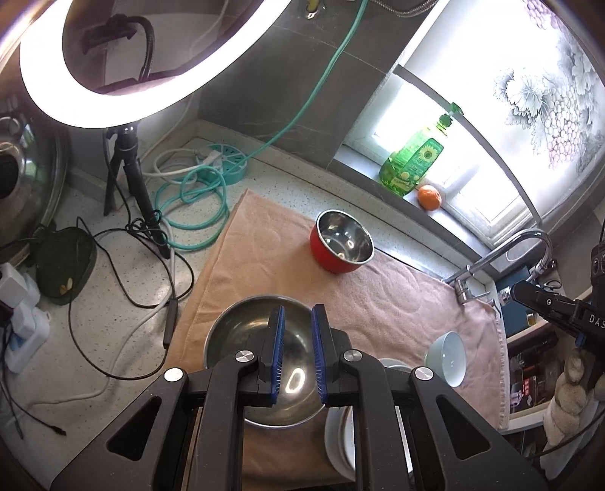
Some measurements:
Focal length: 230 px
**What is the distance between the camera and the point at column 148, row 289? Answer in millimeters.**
~283 millimeters

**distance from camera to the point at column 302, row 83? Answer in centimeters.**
~38.4 centimeters

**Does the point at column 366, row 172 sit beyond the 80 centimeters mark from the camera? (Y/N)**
N

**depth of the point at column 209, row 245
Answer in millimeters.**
~364 millimeters

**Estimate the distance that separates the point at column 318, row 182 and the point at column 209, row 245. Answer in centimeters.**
~31.9 centimeters

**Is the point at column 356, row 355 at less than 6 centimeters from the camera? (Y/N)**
N

